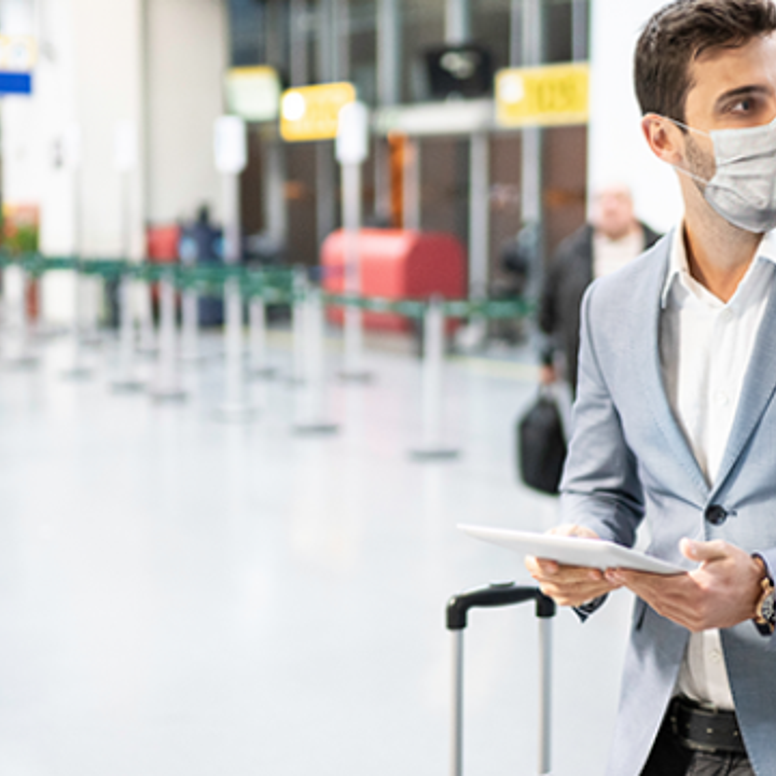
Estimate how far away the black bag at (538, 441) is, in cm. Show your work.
Edge pixels: (541, 388), (541, 493)
True span ≈ 39.9 cm
Span in the image = 493 − 388 = 105 px
Focal length ≈ 1330 px
Depth = focal length × true span ÷ span in the image = 1330 × 39.9 ÷ 105 = 505.4 cm
